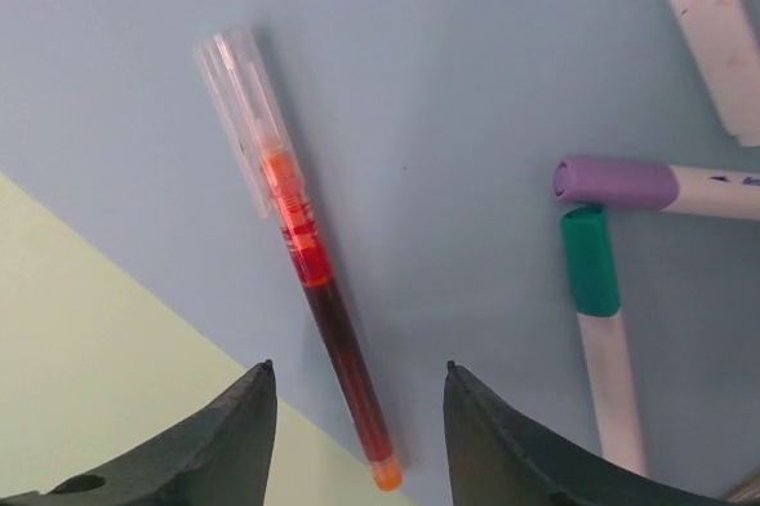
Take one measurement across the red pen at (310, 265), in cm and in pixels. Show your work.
Actual span ≈ 14.2 cm
Opposite edges: (220, 34), (396, 486)
Apparent span = √((396 - 220)² + (486 - 34)²) = 485 px
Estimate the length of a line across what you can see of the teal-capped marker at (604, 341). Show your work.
Actual span ≈ 1.2 cm
Opposite edges: (584, 345), (626, 338)
Apparent span = √((626 - 584)² + (345 - 338)²) = 43 px
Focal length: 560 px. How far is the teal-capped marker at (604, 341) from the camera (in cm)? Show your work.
Depth = focal length × actual span / apparent span = 560 × 1.2 / 43 = 15.6 cm
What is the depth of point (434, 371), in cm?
17.6
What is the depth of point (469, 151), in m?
0.148
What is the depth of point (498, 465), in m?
0.087
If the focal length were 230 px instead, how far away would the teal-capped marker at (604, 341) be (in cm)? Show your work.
Depth = focal length × actual span / apparent span = 230 × 1.2 / 43 = 6.4 cm
